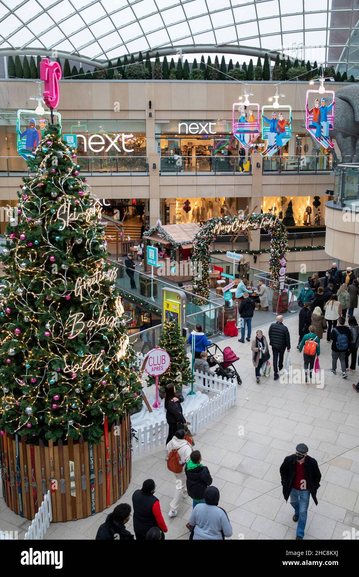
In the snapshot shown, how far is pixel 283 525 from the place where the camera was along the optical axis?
7543mm

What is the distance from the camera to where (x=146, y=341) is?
44.6ft

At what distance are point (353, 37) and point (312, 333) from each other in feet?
91.8

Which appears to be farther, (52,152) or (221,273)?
(221,273)

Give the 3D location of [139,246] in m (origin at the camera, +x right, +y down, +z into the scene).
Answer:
(-1.88, -2.00, 24.52)

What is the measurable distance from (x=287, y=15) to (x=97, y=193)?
56.8ft

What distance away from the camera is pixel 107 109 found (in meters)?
28.8

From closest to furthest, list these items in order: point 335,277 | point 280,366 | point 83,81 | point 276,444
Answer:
point 276,444, point 280,366, point 335,277, point 83,81

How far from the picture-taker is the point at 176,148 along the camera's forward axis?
29219mm

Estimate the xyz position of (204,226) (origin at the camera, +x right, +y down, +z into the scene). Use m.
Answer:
(0.91, -2.29, 19.09)

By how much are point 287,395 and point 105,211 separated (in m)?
22.0

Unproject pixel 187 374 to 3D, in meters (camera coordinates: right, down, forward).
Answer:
(0.17, 1.84, 11.10)

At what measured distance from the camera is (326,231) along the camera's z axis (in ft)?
58.4

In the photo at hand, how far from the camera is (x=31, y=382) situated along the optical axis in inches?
287

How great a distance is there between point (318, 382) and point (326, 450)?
3079mm

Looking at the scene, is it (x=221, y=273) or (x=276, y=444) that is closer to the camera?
(x=276, y=444)

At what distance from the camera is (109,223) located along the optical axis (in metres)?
27.7

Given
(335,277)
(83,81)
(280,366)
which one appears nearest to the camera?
(280,366)

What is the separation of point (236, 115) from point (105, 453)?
79.6 feet

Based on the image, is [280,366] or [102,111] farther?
[102,111]

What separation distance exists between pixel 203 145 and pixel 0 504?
25021 mm

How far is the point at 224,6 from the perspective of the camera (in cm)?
3191

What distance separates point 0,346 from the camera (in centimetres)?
750
